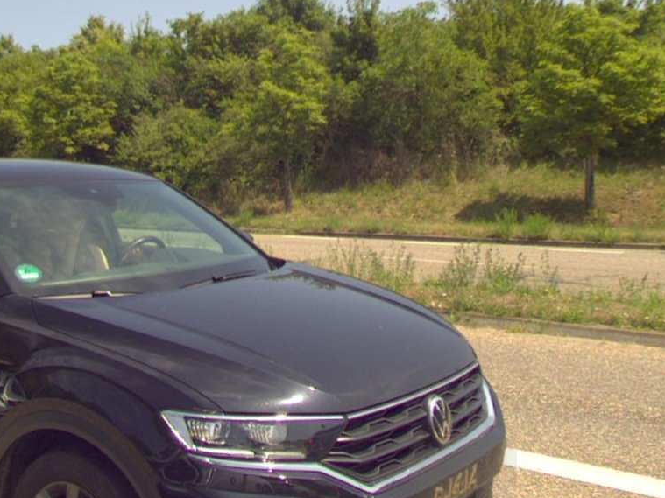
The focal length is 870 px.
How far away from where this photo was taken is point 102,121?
1312 inches

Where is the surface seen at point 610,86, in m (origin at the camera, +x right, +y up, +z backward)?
(7.68, 4.51, -25.68)

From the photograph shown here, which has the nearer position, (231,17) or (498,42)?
(498,42)

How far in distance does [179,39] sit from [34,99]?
733 cm

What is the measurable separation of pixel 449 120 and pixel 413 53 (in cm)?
305

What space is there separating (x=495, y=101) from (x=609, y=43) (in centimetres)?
545

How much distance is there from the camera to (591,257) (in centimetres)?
1636

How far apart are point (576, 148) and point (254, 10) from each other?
52.8ft

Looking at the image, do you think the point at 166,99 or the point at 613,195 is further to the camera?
the point at 166,99

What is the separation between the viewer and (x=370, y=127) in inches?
1222

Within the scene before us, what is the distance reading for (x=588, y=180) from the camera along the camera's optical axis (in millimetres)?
30213

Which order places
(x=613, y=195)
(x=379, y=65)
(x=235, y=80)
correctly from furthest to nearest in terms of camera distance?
1. (x=235, y=80)
2. (x=379, y=65)
3. (x=613, y=195)

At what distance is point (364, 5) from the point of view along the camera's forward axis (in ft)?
107

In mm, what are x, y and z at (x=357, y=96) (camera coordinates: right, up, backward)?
(790, 5097, -30087)

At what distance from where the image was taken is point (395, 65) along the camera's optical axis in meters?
29.8

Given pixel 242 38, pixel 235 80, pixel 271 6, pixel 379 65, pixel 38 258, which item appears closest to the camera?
pixel 38 258

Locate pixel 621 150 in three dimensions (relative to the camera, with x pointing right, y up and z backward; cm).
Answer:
(968, 333, -3142)

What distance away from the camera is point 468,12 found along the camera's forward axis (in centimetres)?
3448

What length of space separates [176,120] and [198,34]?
4.57 metres

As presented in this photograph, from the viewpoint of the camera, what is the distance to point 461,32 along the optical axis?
109ft

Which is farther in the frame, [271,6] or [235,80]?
[271,6]

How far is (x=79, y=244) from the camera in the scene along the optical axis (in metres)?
4.42

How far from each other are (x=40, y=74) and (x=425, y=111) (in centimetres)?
1852
